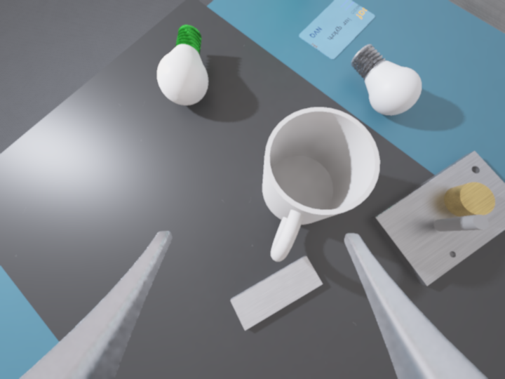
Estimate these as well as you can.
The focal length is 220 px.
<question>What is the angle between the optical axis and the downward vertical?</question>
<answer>13°</answer>
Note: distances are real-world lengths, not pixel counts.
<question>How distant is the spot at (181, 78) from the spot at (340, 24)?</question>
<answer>8 in</answer>
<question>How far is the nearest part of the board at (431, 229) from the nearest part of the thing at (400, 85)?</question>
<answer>3 in</answer>
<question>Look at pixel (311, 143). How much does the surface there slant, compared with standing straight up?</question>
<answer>0°</answer>
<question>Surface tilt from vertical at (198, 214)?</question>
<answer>90°</answer>
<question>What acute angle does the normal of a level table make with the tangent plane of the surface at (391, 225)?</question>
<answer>90°</answer>
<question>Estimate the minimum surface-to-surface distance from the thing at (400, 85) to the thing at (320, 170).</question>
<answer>3 in</answer>
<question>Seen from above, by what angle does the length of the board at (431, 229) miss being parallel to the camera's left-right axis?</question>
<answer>32°</answer>
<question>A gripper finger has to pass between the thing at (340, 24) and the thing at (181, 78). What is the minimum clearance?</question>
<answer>5 in</answer>
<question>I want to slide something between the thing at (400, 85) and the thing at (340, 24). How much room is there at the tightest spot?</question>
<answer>1 in</answer>
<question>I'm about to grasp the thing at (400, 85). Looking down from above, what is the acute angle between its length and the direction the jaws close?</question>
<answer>57°</answer>
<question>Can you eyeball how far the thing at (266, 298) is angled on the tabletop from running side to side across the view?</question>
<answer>29°</answer>
